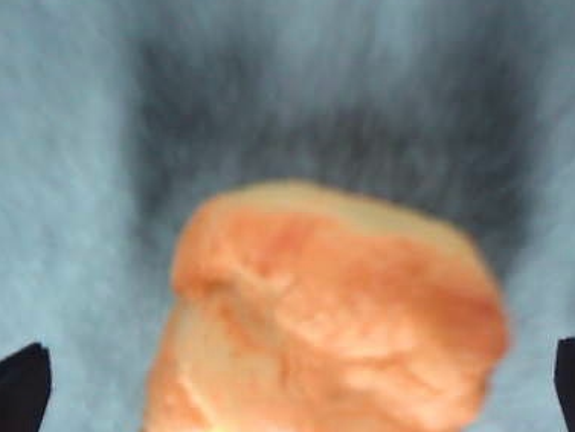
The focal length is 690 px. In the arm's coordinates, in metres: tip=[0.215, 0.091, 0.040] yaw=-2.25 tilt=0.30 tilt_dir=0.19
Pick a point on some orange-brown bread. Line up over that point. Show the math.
Orange-brown bread: at (336, 341)
Spot straight below the gripper: (307, 363)
Gap right in the picture ≈ 0.008 m
Gap up in the picture ≈ 0.011 m
Picture right, in the arm's axes = (cos(yaw), sin(yaw)) = (cos(-2.25), sin(-2.25)) = (-0.628, -0.778)
Picture up, in the arm's axes = (-sin(yaw), cos(yaw)) = (0.778, -0.628)
Move = gap right × picture right + gap up × picture up = 0.008 × (-0.628, -0.778) + 0.011 × (0.778, -0.628) = (0.004, -0.013) m
Goal = tip + move = (0.215, 0.091) + (0.004, -0.013) = (0.219, 0.078) m
Length of the move = √(0.004² + (-0.013)²) = 0.014 m
Lined up already (within 0.02 m)? 0.014 < 0.02, so yes
